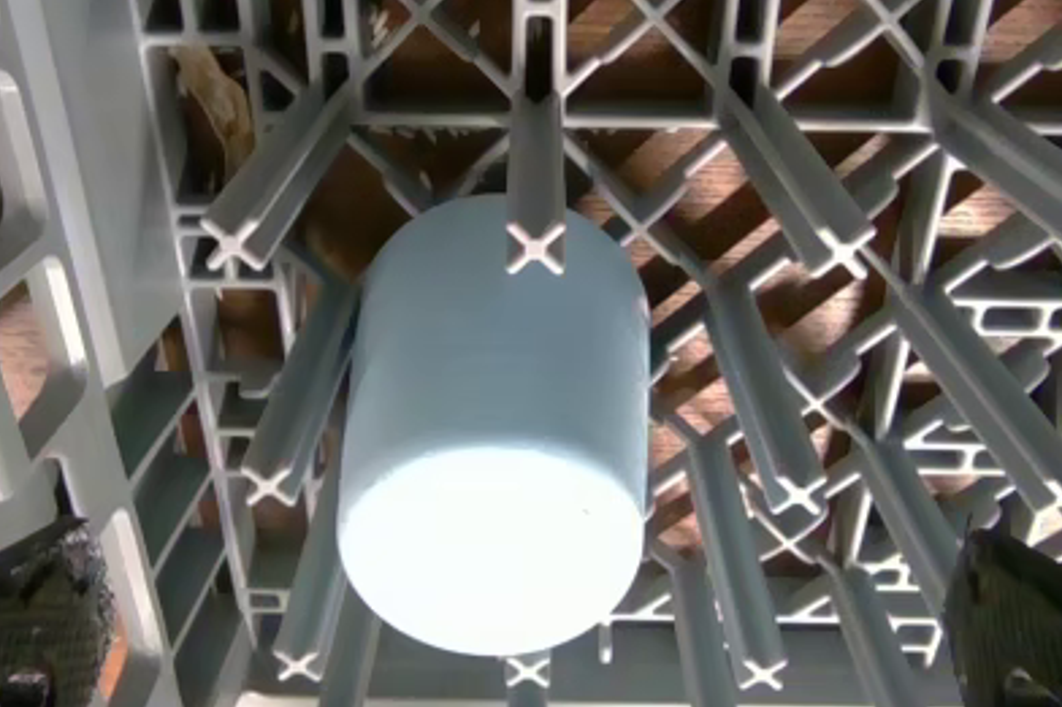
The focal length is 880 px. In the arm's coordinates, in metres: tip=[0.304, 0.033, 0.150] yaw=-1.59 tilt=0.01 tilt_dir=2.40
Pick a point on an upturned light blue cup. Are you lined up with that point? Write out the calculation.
Upturned light blue cup: at (491, 415)
Spot straight below the gripper: (523, 142)
Gap right in the picture ≈ -0.005 m
Gap up in the picture ≈ -0.023 m
Picture right, in the arm's axes = (cos(yaw), sin(yaw)) = (cos(-1.59), sin(-1.59)) = (-0.019, -1.000)
Picture up, in the arm's axes = (-sin(yaw), cos(yaw)) = (1.000, -0.019)
Move = gap right * picture right + gap up * picture up = -0.005 * (-0.019, -1.000) + (-0.023) * (1.000, -0.019) = (-0.023, 0.005) m
New position = tip + move = (0.304, 0.033) + (-0.023, 0.005) = (0.281, 0.038) m
Distance to move = sqrt((-0.023)^2 + 0.005^2) = 0.024 m
Lined up (within 0.02 m)? 0.024 >= 0.02, so no
